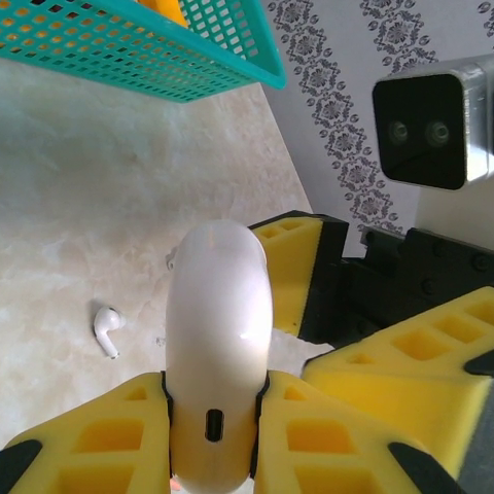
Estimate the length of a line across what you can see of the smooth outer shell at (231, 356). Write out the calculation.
Real size ~ 1.9 cm
Edges: (167, 356), (267, 356)
Size in the image = 267 - 167 = 100 px
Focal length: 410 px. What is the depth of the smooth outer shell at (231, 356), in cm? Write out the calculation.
Distance = focal length * real size / size in the image = 410 * 1.9 / 100 = 7.8 cm
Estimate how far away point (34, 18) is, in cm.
22.0
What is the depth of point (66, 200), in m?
0.28
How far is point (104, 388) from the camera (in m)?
0.25
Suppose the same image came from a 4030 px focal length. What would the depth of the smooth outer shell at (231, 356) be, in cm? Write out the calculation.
Distance = focal length * real size / size in the image = 4030 * 1.9 / 100 = 76.6 cm
